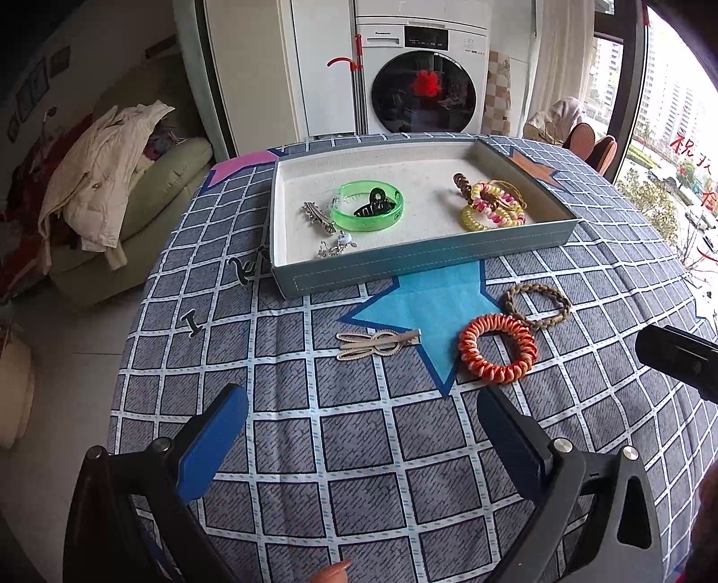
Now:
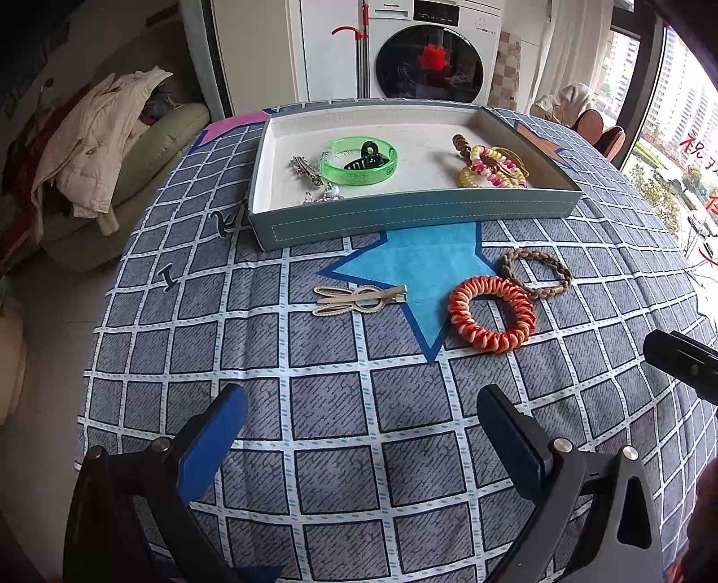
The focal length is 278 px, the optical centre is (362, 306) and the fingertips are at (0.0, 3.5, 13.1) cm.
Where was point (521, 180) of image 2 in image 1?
[519, 214]
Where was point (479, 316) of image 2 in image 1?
[486, 351]
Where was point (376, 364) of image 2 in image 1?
[397, 401]
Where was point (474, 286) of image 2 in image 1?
[480, 325]
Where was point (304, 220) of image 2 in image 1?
[324, 271]
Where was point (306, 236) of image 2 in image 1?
[325, 285]
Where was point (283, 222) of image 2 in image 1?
[304, 274]
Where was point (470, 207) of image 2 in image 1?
[473, 248]
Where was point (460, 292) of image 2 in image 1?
[468, 331]
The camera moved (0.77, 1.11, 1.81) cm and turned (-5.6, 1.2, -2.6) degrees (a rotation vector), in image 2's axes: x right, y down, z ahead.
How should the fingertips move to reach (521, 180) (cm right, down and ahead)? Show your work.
In image 1: (519, 214)
Lens distortion: too large to triangulate
Depth by eye ~ 22.1 cm
Right of the camera ~ 15.8 cm
Down from the camera ~ -12.5 cm
Offset = (right, down, depth) - fingertips = (15.8, -12.5, 22.1) - (0.0, 3.5, 13.1) = (15.8, -16.0, 9.0) cm
Would closing now pinch that exact spot? no
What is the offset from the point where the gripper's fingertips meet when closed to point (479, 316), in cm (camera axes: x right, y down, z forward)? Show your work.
In image 1: (486, 351)
Lens distortion: too large to triangulate
Depth by eye ~ 15.9 cm
Right of the camera ~ 7.2 cm
Down from the camera ~ 0.6 cm
Offset = (right, down, depth) - fingertips = (7.2, 0.6, 15.9) - (0.0, 3.5, 13.1) = (7.2, -2.9, 2.8) cm
Would closing now pinch that exact spot? no
